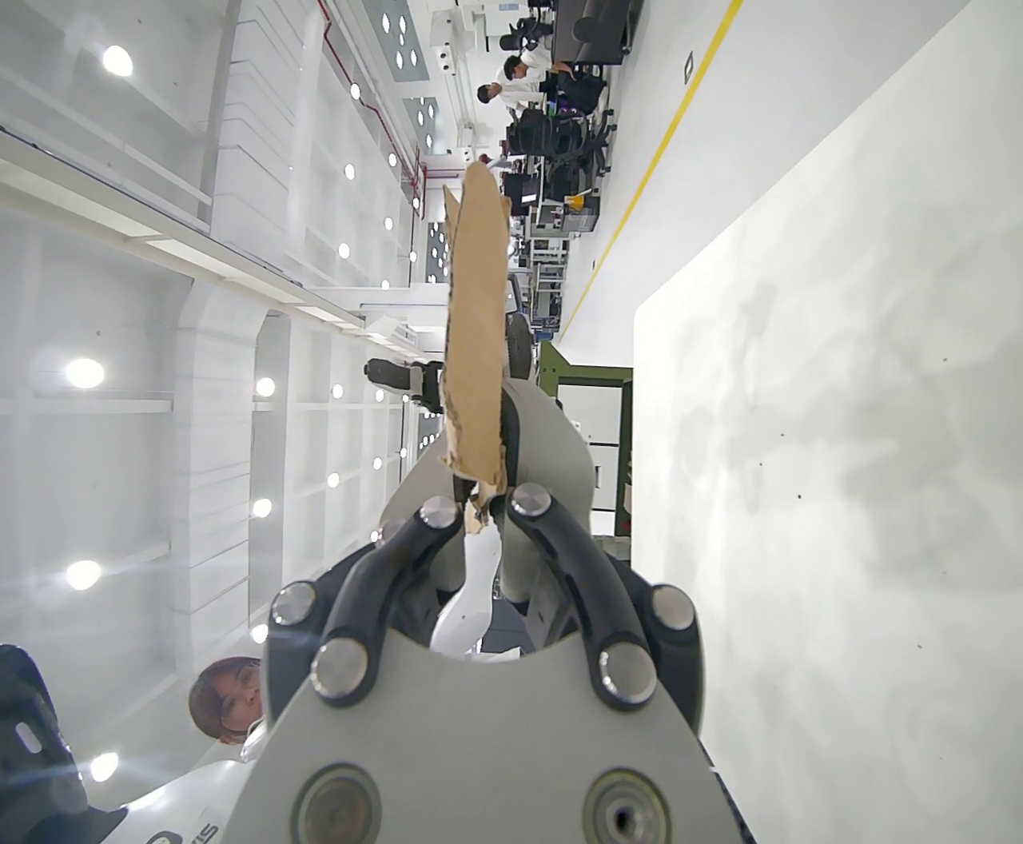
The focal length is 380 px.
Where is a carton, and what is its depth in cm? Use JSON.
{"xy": [475, 318], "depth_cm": 10.2}
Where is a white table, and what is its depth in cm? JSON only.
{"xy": [840, 479], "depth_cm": 24.8}
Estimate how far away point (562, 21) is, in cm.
190.0
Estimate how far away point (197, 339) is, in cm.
389.1
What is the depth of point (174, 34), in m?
3.042
